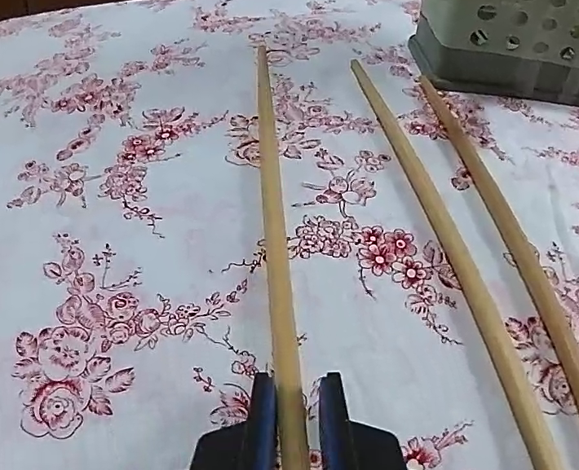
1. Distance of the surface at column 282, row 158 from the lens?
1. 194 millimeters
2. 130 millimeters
1.
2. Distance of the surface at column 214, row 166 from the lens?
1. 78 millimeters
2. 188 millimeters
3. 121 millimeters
2.
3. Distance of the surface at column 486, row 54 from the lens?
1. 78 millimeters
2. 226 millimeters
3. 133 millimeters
2.
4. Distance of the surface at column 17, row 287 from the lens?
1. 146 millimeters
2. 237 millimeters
1.
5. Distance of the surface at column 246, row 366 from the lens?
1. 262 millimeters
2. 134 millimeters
2.
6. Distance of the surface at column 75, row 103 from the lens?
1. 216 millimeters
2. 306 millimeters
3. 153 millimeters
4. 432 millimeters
1.
